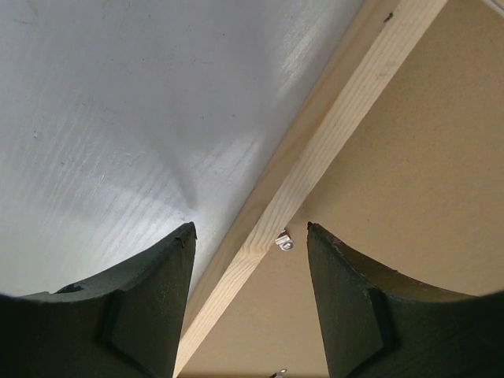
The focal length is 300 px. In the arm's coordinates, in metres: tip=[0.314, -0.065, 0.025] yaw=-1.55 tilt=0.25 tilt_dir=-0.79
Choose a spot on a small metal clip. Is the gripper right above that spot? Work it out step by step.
Small metal clip: at (283, 242)
Spot straight below the gripper: (248, 232)
Offset right in the picture ≈ 0.021 m
Offset up in the picture ≈ -0.018 m
Picture right, in the arm's axes = (cos(yaw), sin(yaw)) = (cos(-1.55), sin(-1.55)) = (0.021, -1.000)
Picture up, in the arm's axes = (-sin(yaw), cos(yaw)) = (1.000, 0.021)
Move = offset right · picture right + offset up · picture up = 0.021 · (0.021, -1.000) + (-0.018) · (1.000, 0.021) = (-0.018, -0.021) m
Target = tip + move = (0.314, -0.065) + (-0.018, -0.021) = (0.296, -0.086) m
Distance to move = √((-0.018)² + (-0.021)²) = 0.028 m
Lined up (within 0.02 m)? 0.028 ≥ 0.02, so no
